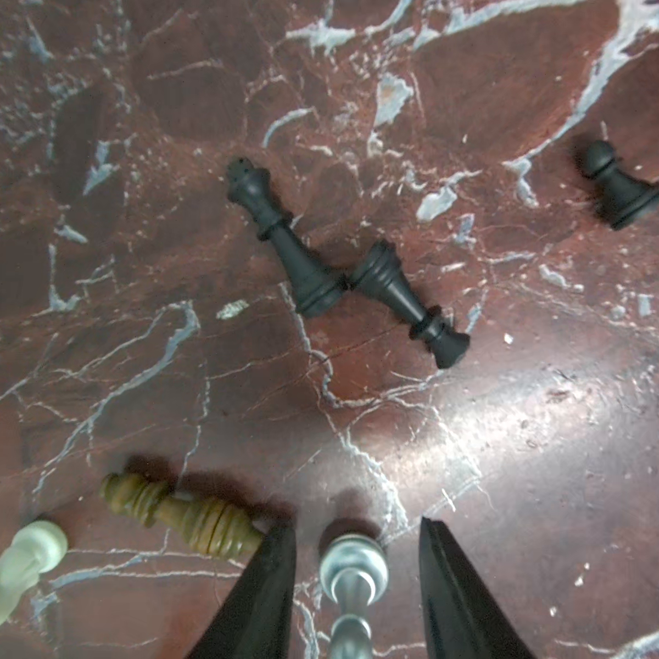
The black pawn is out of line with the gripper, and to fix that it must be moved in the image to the left.
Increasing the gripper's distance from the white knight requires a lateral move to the right.
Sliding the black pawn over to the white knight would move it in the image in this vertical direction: down.
